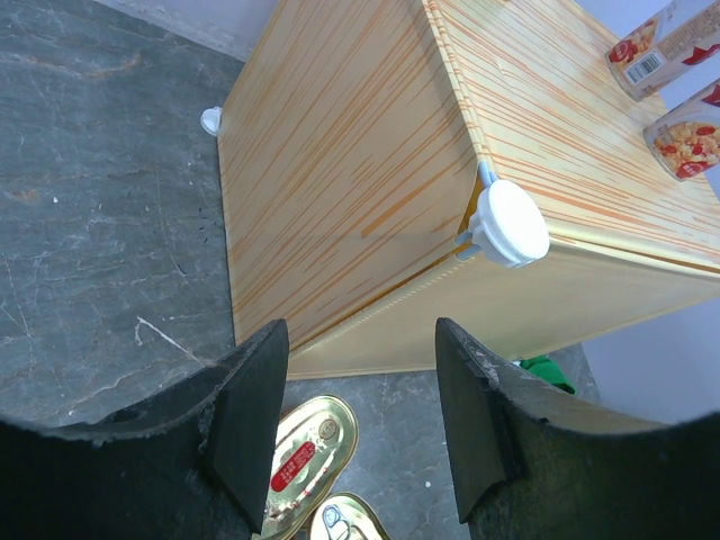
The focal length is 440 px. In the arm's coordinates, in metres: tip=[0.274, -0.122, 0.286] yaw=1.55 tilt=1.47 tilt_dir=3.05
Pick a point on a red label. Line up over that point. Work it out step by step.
Red label: pixel (294, 466)
Where the gripper would land: (156, 452)
Offset right in the picture ≈ 0.101 m
Offset up in the picture ≈ -0.006 m
Picture right, in the arm's axes = (cos(yaw), sin(yaw)) = (cos(1.55), sin(1.55)) = (0.021, 1.000)
Picture up, in the arm's axes = (-sin(yaw), cos(yaw)) = (-1.000, 0.021)
Move = offset right × picture right + offset up × picture up = 0.101 × (0.021, 1.000) + (-0.006) × (-1.000, 0.021) = (0.008, 0.101) m
New position = tip + move = (0.274, -0.122) + (0.008, 0.101) = (0.282, -0.021) m
Distance to move = √(0.008² + 0.101²) = 0.101 m
Lined up to begin with (within 0.02 m)? 0.101 ≥ 0.02, so no
